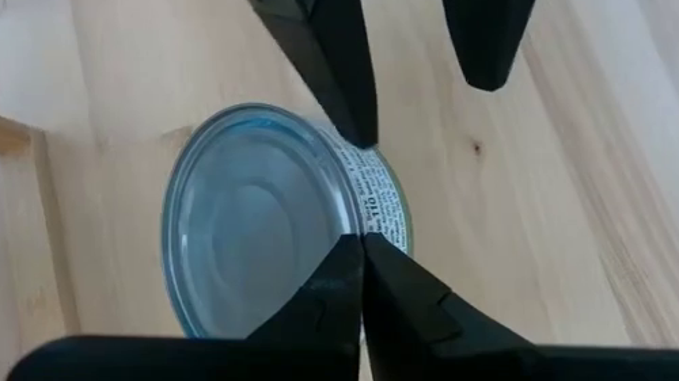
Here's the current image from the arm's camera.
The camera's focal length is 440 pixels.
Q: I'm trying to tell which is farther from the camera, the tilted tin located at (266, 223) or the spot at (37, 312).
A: the spot at (37, 312)
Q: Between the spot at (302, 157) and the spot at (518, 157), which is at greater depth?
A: the spot at (518, 157)
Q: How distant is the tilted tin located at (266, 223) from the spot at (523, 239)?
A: approx. 10.1 centimeters
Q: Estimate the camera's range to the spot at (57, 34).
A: approx. 20.0 centimeters
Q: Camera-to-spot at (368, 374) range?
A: approx. 16.9 centimeters
